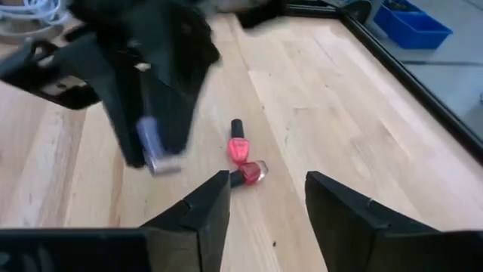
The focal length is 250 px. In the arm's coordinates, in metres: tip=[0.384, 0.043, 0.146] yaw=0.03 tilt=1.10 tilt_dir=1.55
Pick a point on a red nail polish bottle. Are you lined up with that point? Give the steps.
Red nail polish bottle: at (238, 144)
Going straight down, the gripper lands at: (236, 267)
Error right in the picture ≈ -0.002 m
Error up in the picture ≈ 0.128 m
Picture right, in the arm's axes = (cos(yaw), sin(yaw)) = (cos(0.03), sin(0.03)) = (1.000, 0.030)
Picture up, in the arm's axes = (-sin(yaw), cos(yaw)) = (-0.030, 1.000)
Move = error right × picture right + error up × picture up = -0.002 × (1.000, 0.030) + 0.128 × (-0.030, 1.000) = (-0.006, 0.128) m
New position = tip + move = (0.384, 0.043) + (-0.006, 0.128) = (0.378, 0.171) m
Distance to move = √((-0.006)² + 0.128²) = 0.128 m
Lined up (within 0.02 m)? 0.128 ≥ 0.02, so no
